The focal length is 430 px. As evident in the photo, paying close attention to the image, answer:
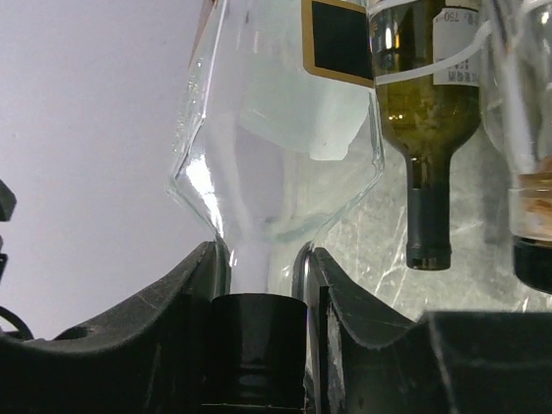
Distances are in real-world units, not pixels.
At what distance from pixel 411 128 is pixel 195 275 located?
210mm

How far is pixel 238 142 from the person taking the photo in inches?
5.13

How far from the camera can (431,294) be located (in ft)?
1.181

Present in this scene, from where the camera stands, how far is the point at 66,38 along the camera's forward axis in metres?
0.618

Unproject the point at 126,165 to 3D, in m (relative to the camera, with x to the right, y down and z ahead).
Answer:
(-0.241, -0.067, 0.687)

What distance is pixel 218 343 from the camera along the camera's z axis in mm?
119

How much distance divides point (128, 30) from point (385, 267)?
51.0 centimetres

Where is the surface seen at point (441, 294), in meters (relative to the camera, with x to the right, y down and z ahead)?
(0.136, 0.072, 0.349)

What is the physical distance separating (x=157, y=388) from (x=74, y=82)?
2.185 feet

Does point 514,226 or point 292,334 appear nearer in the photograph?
point 514,226

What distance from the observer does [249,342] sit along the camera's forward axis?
118 millimetres

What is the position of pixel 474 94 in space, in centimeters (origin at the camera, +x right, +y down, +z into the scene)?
(12.2, -6.9, 25.7)

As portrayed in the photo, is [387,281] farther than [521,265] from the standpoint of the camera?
Yes

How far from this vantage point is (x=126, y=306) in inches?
3.55

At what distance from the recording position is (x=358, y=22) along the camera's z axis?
0.135m

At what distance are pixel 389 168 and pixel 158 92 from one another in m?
0.414

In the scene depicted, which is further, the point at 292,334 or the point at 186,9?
the point at 186,9

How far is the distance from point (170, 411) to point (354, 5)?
0.126 meters

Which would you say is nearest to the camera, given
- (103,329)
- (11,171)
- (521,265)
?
(103,329)

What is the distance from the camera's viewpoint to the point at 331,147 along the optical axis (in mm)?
133

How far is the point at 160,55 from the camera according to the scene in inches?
25.92

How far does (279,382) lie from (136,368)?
2.52 inches

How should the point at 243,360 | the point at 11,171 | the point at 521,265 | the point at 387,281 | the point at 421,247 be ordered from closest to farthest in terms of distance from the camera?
the point at 521,265 < the point at 243,360 < the point at 421,247 < the point at 387,281 < the point at 11,171
